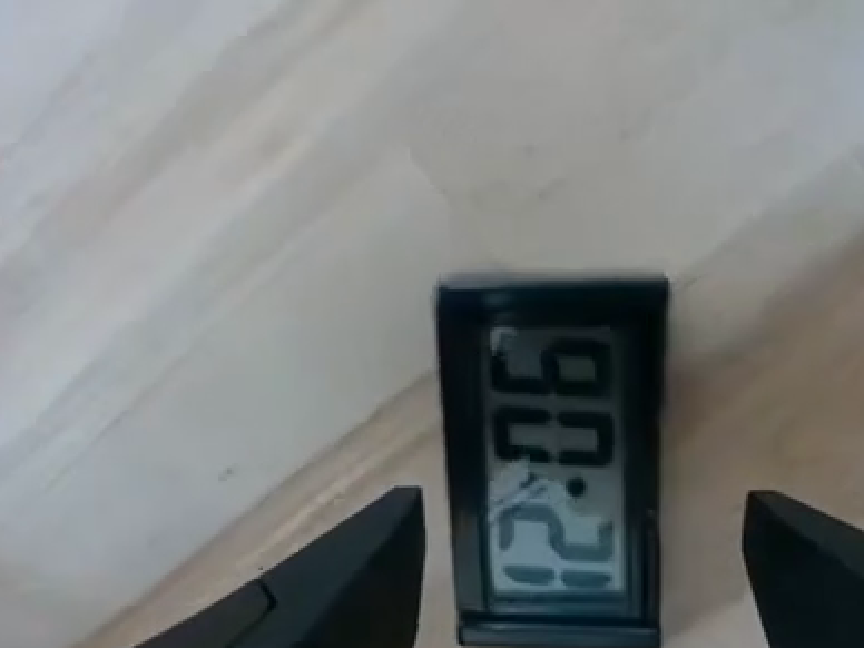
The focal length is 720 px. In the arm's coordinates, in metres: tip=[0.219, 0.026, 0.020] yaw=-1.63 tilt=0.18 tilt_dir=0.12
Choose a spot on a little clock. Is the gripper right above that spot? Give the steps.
Little clock: at (553, 455)
Going straight down, the gripper lands at: (578, 500)
Gap right in the image ≈ -0.005 m
Gap up in the image ≈ 0.009 m
Image right, in the arm's axes = (cos(yaw), sin(yaw)) = (cos(-1.63), sin(-1.63)) = (-0.059, -0.998)
Image up, in the arm's axes = (-sin(yaw), cos(yaw)) = (0.998, -0.059)
Move = gap right × image right + gap up × image up = -0.005 × (-0.059, -0.998) + 0.009 × (0.998, -0.059) = (0.009, 0.004) m
Target = tip + move = (0.219, 0.026) + (0.009, 0.004) = (0.228, 0.030) m
Length of the move = √(0.009² + 0.004²) = 0.010 m
Lined up (within 0.02 m)? 0.010 < 0.02, so yes
